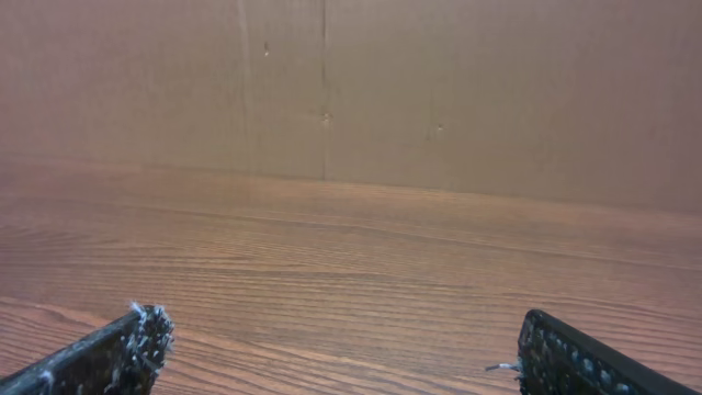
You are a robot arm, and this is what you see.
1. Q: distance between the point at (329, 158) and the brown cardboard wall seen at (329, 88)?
about 4.8 inches
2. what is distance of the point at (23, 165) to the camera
about 28.6 inches
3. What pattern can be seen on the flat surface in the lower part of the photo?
Wood grain lines
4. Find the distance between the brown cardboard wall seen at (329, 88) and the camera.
about 23.4 inches
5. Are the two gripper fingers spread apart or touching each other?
Spread apart
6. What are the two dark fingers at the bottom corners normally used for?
They are used to grip and hold objects.
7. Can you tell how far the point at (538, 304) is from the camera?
about 14.3 inches
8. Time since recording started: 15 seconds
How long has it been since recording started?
15 seconds
